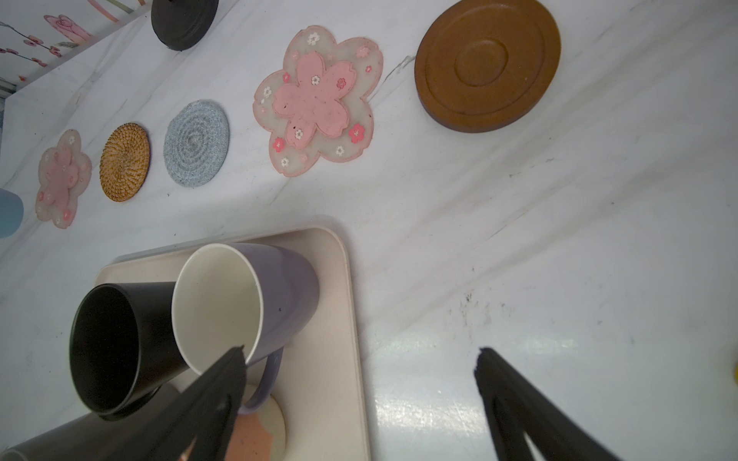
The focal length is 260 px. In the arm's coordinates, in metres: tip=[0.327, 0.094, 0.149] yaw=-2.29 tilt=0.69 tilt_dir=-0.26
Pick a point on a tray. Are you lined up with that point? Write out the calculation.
Tray: at (335, 319)
Where the gripper would land if it went straight down: (412, 302)
Error right in the image ≈ -0.070 m
Error up in the image ≈ -0.017 m
Image right, in the arm's axes = (cos(yaw), sin(yaw)) = (cos(-2.29), sin(-2.29)) = (-0.659, -0.752)
Image up, in the arm's axes = (-sin(yaw), cos(yaw)) = (0.752, -0.659)
Move = error right * image right + error up * image up = -0.070 * (-0.659, -0.752) + (-0.017) * (0.752, -0.659) = (0.033, 0.064) m
New position = tip + move = (0.327, 0.094) + (0.033, 0.064) = (0.360, 0.158) m
Length of the move = sqrt(0.033^2 + 0.064^2) = 0.072 m
Lined up (within 0.02 m)? 0.072 >= 0.02, so no
